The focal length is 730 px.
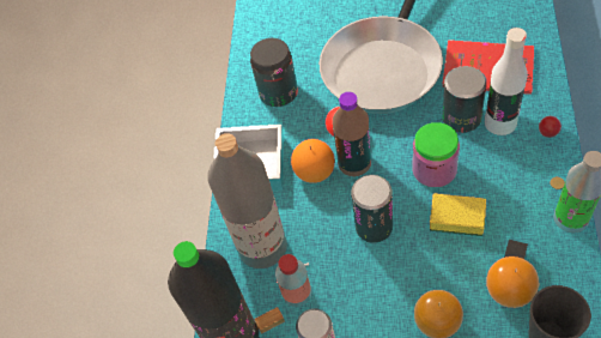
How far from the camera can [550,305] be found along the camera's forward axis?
1.098 metres

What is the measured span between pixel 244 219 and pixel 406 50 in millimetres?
575

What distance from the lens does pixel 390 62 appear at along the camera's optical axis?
147.8cm

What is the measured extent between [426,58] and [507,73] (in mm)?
262

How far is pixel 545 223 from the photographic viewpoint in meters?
1.238

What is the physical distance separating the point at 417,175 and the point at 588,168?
0.309m

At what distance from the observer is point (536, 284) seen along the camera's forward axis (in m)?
1.120

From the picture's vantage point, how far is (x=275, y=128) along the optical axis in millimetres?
1377

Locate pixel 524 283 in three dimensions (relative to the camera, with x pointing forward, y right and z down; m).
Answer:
(1.108, 0.348, 0.177)

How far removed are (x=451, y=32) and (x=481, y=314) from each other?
0.622 meters

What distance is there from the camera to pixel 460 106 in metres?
1.298

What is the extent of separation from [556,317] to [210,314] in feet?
1.773

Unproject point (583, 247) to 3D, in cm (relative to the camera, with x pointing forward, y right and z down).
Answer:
(120.5, 47.7, 13.2)

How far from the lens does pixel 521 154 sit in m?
1.323

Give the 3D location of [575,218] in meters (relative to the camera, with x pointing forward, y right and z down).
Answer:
(1.184, 0.454, 0.082)

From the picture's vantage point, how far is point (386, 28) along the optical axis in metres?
1.502

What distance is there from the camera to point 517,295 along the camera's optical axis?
1.108m
